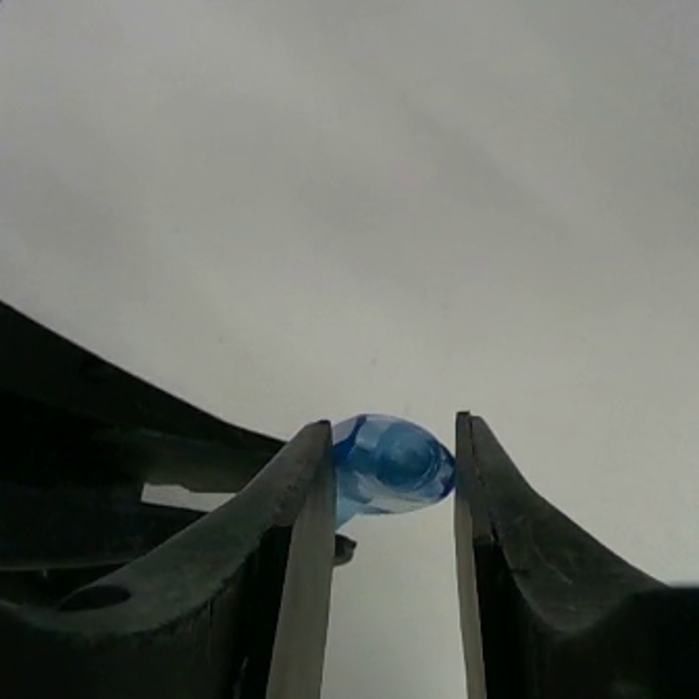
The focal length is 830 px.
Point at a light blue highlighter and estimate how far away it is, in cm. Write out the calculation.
Pixel: (392, 469)
Endpoints: (391, 417), (397, 510)
Size in pixels = sqrt((397 - 391)**2 + (510 - 417)**2) = 93 px
Physical size ~ 1.7 cm
Depth = focal length * physical size / size in pixels = 830 * 1.7 / 93 = 15.2 cm
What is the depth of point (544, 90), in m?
0.476
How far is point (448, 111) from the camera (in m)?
0.492
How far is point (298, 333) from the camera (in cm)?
50.2
